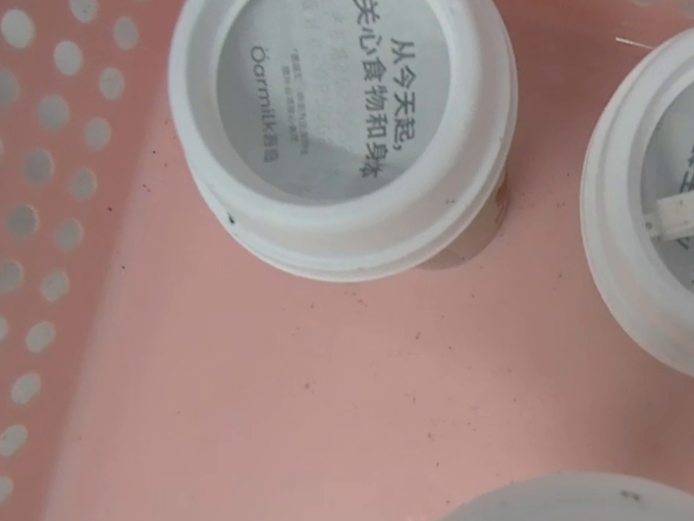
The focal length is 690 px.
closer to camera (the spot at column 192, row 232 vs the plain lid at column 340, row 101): The plain lid at column 340, row 101.
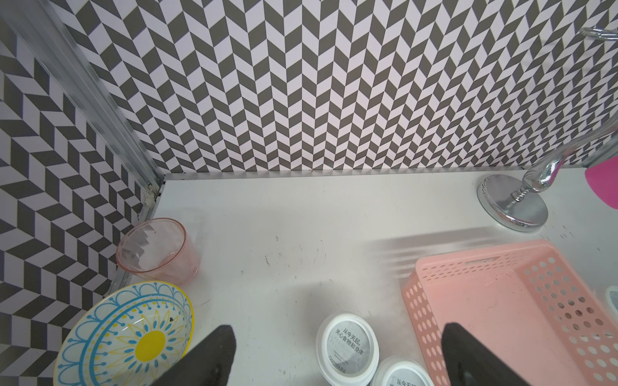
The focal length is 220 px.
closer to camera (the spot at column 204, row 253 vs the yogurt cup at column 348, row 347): The yogurt cup at column 348, row 347.
